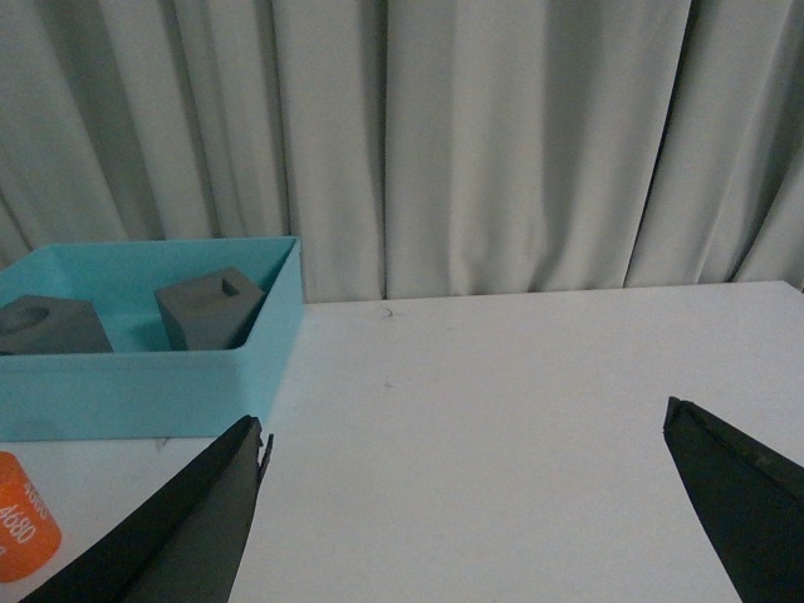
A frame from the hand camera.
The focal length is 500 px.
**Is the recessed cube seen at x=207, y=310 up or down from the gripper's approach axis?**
Down.

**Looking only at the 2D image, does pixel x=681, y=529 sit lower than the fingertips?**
Yes.

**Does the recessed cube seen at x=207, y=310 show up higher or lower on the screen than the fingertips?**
Higher.

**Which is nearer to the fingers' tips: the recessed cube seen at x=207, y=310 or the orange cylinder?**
The orange cylinder.

